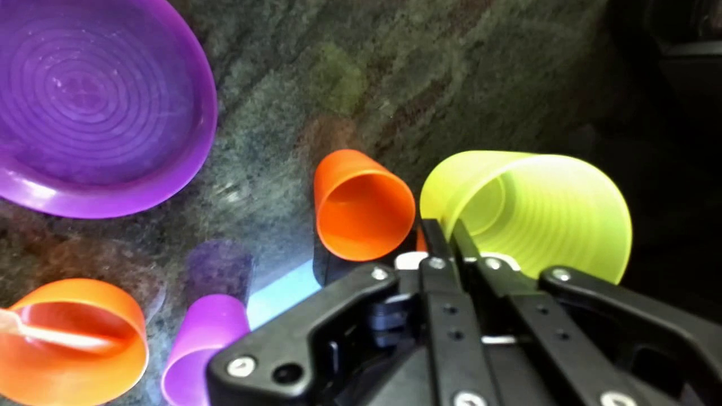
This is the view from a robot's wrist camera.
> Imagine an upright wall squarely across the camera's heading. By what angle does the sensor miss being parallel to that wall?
61 deg
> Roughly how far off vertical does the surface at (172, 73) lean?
88 deg
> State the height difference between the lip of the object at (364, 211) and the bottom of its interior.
7.3 centimetres
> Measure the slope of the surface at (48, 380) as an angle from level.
76 deg
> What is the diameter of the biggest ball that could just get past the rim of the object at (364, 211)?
7.1 centimetres
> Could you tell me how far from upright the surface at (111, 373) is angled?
21 deg
